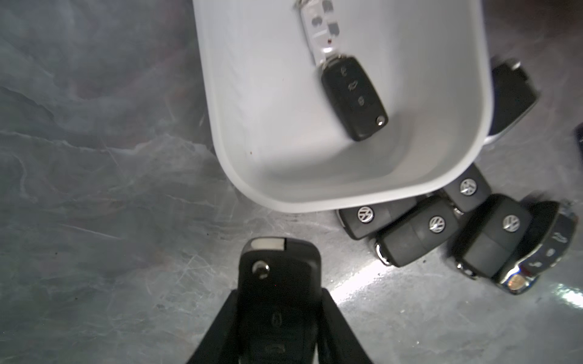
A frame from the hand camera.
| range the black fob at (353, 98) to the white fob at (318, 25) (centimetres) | 7.4 |
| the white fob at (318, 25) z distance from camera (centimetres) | 18.0 |
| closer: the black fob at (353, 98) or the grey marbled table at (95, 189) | black fob |
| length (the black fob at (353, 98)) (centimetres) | 6.8 |
